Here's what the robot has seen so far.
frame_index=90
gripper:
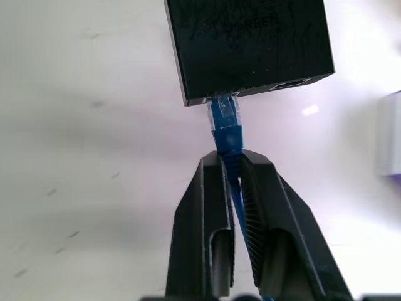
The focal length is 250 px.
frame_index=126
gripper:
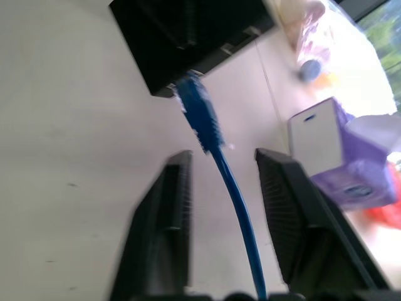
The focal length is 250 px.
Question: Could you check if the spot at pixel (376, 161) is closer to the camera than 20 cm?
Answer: No

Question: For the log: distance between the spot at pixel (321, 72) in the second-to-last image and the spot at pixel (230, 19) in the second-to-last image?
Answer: About 3.7 cm apart.

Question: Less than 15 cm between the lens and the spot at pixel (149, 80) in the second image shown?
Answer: Yes

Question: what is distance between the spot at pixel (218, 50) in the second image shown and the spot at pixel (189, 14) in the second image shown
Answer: 1.6 cm

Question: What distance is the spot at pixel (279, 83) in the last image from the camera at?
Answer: Close to 33.7 cm.

